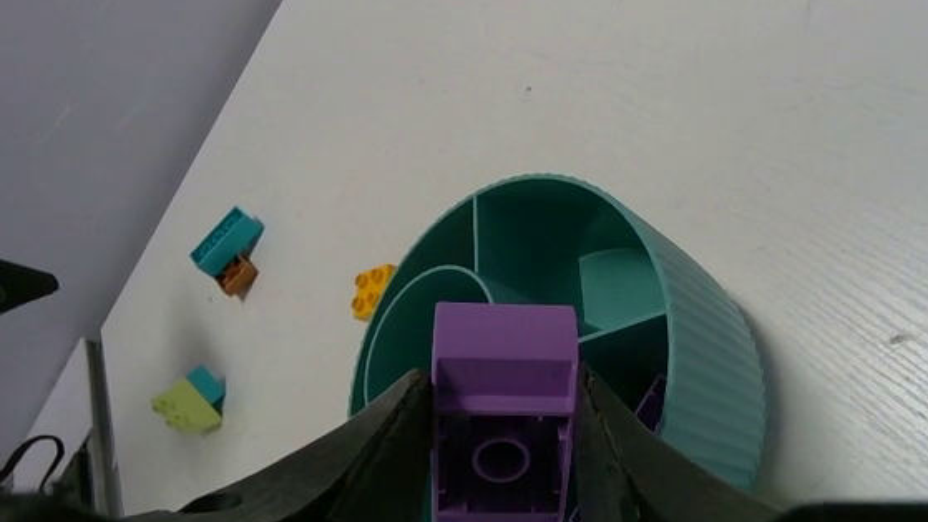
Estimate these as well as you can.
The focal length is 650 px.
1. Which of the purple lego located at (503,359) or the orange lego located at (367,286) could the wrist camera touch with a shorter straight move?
the purple lego
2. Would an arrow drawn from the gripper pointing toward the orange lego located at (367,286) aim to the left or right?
left
